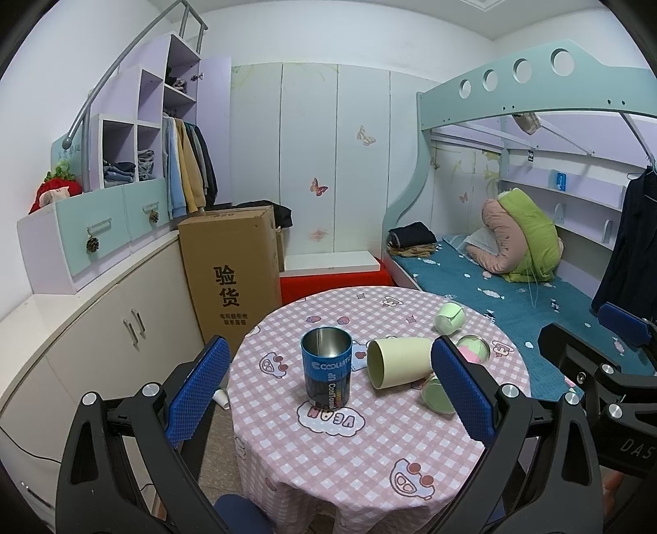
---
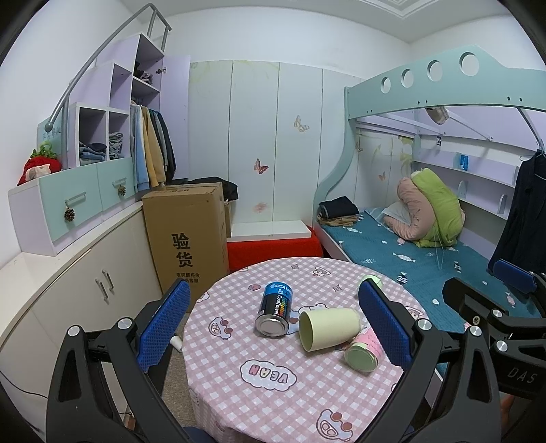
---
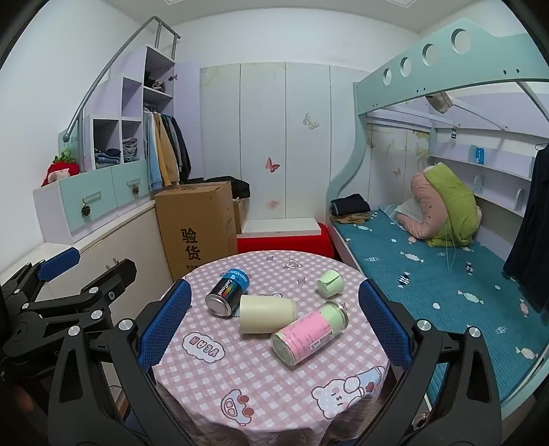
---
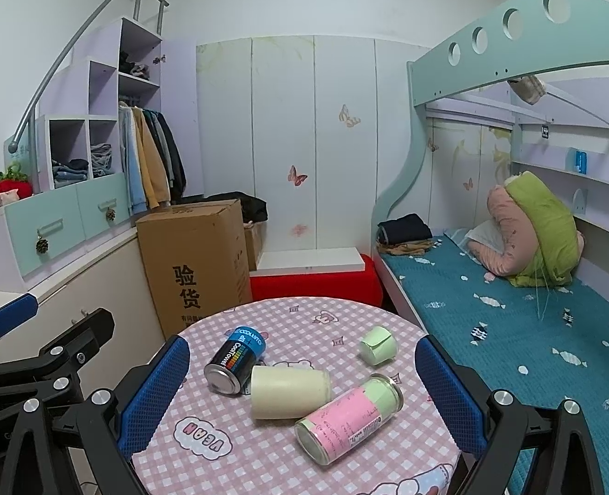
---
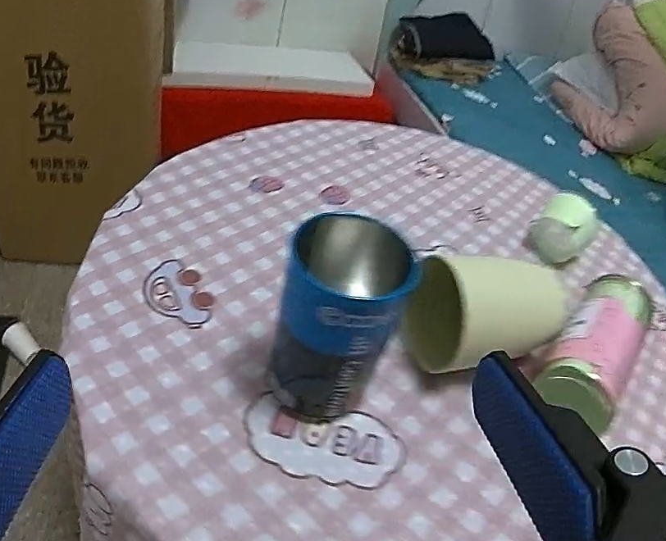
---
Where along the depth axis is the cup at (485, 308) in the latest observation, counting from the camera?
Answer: Depth: 11.9 inches.
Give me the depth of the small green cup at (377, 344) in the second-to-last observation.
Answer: It's about 16.9 inches away.
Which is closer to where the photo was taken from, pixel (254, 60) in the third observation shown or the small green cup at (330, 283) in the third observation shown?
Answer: I'd say the small green cup at (330, 283) in the third observation shown.
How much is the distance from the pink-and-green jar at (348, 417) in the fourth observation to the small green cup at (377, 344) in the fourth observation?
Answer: About 6.4 inches, straight-line.
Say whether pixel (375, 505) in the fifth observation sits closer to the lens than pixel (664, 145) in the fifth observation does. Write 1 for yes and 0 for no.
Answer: 1
